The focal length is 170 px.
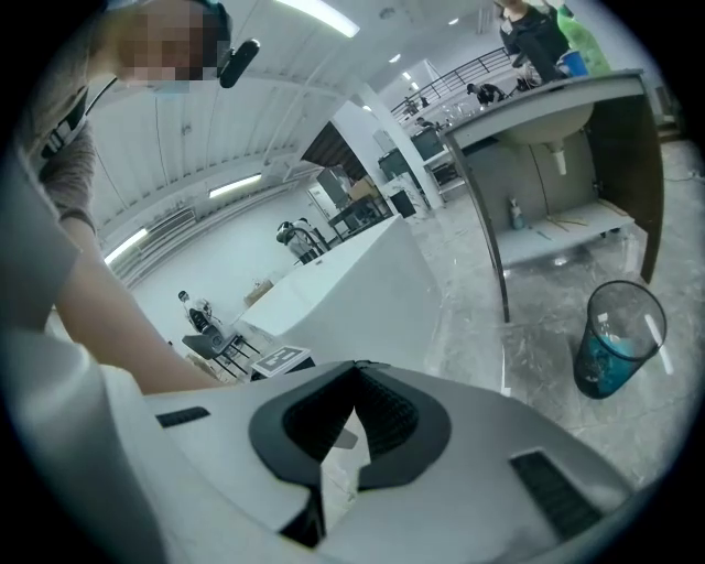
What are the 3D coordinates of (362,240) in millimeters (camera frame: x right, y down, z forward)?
(45, -180, 740)

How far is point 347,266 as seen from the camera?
20.28 inches

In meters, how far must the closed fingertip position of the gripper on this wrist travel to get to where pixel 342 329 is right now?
0.327

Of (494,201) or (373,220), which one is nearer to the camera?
(494,201)

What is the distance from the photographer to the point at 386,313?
21.72 inches

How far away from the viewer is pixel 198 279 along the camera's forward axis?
9.360ft

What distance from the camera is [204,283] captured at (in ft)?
9.592

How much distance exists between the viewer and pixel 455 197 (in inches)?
95.98

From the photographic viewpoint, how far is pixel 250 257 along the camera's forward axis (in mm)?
3670

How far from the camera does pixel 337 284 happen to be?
1.440 feet

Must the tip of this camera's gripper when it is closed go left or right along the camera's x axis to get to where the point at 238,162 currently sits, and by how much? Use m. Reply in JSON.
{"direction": "left", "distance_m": 2.107}

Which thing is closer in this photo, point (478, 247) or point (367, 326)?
point (367, 326)

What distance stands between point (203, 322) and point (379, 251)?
3634 millimetres

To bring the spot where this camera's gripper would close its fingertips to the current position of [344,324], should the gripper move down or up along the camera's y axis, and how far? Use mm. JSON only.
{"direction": "down", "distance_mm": 63}

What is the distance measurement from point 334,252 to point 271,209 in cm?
413.4

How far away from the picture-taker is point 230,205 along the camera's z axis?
10.670 ft

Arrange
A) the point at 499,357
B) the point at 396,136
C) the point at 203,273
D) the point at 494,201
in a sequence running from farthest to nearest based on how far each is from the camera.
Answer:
1. the point at 203,273
2. the point at 396,136
3. the point at 494,201
4. the point at 499,357

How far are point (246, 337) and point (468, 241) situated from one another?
3.907 meters

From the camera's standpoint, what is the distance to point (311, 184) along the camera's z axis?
4445 millimetres

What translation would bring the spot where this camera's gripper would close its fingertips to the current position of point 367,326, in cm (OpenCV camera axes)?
(5.0, 8.4, 37.8)

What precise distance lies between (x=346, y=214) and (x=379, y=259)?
2914 mm

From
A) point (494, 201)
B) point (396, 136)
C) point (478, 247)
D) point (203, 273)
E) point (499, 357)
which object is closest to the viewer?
point (499, 357)

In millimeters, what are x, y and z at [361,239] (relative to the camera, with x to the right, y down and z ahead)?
(42, -195, 780)

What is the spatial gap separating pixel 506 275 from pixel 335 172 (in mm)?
3986

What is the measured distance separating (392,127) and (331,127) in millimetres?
1523

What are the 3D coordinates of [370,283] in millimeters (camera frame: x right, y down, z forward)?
(56, 10, 525)

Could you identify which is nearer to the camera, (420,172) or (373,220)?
(420,172)
